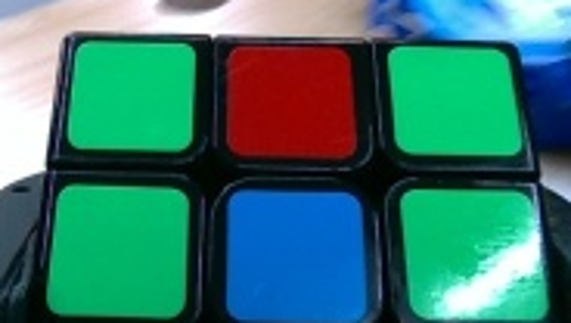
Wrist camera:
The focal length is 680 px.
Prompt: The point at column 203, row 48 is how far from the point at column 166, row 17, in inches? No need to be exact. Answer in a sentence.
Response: The vector from the point at column 166, row 17 to the point at column 203, row 48 has a length of 15 in.

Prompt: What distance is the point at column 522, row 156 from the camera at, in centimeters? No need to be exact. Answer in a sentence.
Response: The camera sees the point at column 522, row 156 at a depth of 9 cm.

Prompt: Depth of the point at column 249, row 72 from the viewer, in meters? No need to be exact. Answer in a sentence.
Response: Seen from the camera, the point at column 249, row 72 lies at a depth of 0.09 m.

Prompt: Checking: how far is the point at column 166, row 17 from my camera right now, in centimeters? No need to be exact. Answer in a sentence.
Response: Along the camera's viewing axis, the point at column 166, row 17 is 45 cm out.

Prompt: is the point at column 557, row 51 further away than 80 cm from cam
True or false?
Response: false

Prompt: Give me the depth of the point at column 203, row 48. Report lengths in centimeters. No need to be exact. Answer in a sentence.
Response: The distance between the lens and the point at column 203, row 48 is 9 cm.

